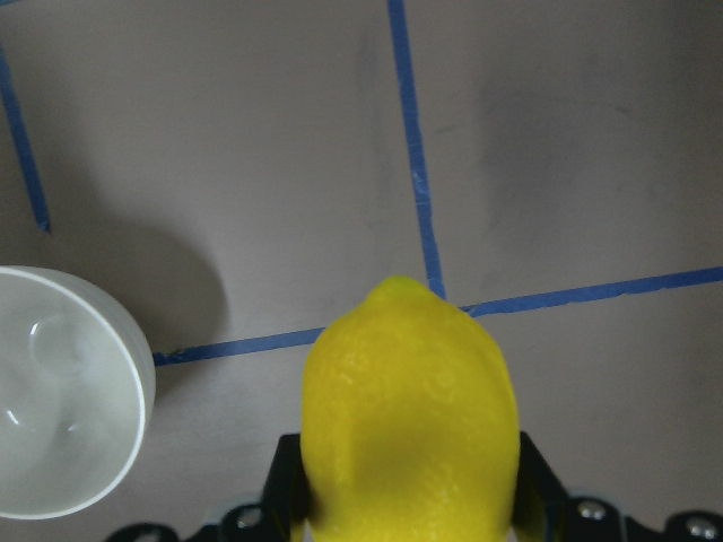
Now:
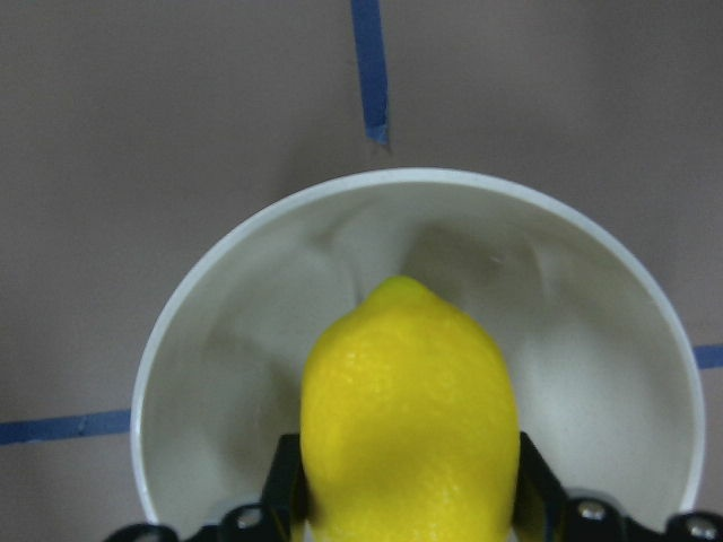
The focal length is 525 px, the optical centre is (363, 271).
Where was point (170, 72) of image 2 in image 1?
out of view
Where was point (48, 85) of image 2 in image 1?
out of view
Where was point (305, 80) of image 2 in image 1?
out of view
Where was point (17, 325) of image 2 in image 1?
out of view
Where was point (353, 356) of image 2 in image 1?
moved
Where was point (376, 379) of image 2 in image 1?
moved
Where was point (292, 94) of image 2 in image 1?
out of view
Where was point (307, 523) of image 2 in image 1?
moved
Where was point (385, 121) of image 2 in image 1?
[47, 220]
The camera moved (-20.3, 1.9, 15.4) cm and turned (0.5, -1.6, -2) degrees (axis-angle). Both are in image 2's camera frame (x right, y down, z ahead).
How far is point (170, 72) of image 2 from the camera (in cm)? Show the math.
Same point in image 1: out of view, so can't triangulate
Depth by eye ~ 19.3 cm
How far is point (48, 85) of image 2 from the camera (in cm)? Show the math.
Same point in image 1: out of view, so can't triangulate
Depth by eye ~ 19.6 cm
